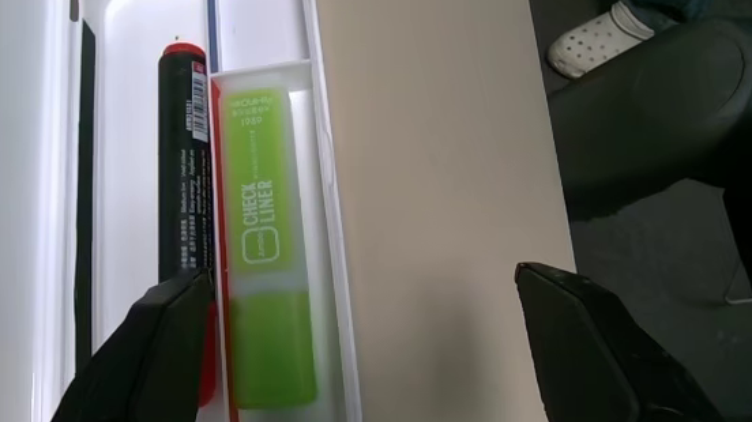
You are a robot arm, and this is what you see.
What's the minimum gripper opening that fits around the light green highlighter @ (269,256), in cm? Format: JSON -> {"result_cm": 2.3}
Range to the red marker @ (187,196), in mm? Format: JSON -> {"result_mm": 171}
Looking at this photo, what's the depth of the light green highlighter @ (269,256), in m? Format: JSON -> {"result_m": 0.166}
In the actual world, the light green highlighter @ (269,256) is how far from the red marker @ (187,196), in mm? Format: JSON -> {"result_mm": 33}
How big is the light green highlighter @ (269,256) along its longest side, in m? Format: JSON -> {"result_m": 0.104}
